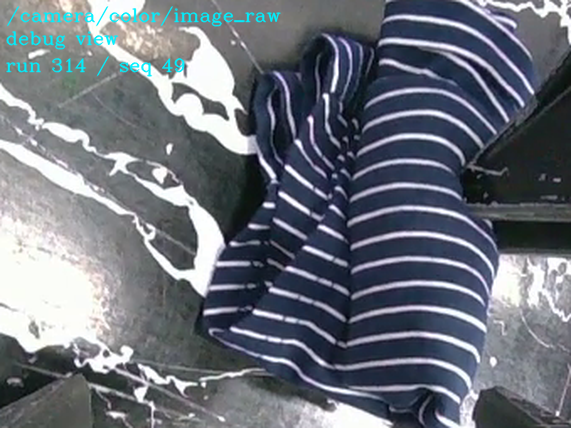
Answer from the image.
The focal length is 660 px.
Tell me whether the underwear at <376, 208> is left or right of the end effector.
right
